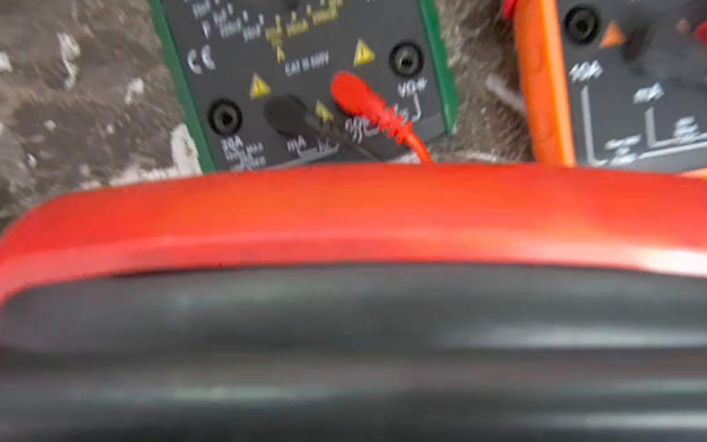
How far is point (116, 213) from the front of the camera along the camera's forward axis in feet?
0.20

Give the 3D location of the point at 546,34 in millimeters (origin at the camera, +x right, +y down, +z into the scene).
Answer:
(52, -46, 163)

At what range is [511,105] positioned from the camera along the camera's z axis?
20.4 cm

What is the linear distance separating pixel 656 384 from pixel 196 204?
44 mm

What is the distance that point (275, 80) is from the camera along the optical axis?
0.594 ft

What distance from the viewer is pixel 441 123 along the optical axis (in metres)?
0.18

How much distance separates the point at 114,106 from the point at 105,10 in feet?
0.09

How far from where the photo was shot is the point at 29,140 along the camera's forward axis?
212 mm

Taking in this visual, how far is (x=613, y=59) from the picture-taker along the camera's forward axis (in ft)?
0.54

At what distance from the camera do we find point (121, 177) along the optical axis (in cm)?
21.1

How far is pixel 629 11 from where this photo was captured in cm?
16.2

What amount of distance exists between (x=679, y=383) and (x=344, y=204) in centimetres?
3.2

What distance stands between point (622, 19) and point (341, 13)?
7.7cm

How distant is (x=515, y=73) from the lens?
0.20 metres

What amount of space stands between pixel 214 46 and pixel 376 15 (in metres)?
0.05

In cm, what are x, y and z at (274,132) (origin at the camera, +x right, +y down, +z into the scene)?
(-2.3, -2.4, 18.2)

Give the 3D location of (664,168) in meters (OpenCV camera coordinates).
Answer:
(0.087, -0.014, 0.166)
